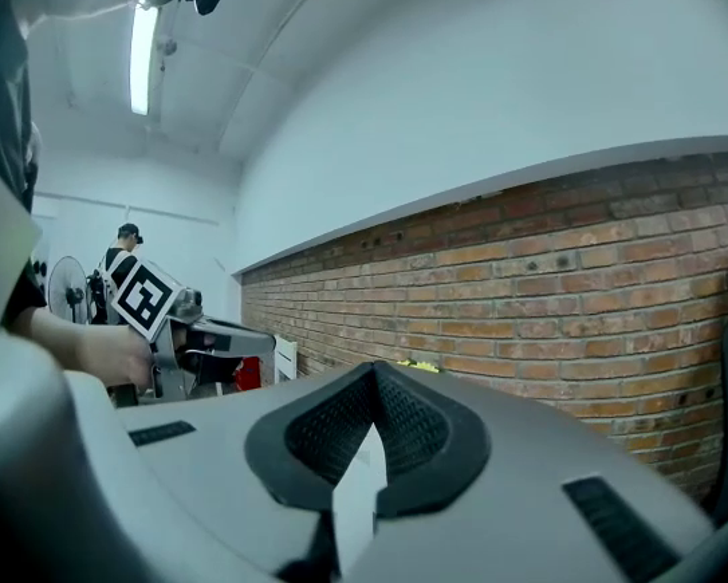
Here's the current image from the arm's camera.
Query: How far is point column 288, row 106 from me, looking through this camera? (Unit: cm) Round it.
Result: 140 centimetres.
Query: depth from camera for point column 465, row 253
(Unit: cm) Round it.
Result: 58 centimetres.
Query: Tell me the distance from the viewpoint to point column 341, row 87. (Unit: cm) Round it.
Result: 84 centimetres.
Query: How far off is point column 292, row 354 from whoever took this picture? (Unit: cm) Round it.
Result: 121 centimetres.
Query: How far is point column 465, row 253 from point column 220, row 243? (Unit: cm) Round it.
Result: 295 centimetres.
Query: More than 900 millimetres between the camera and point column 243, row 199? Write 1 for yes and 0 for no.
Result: 1
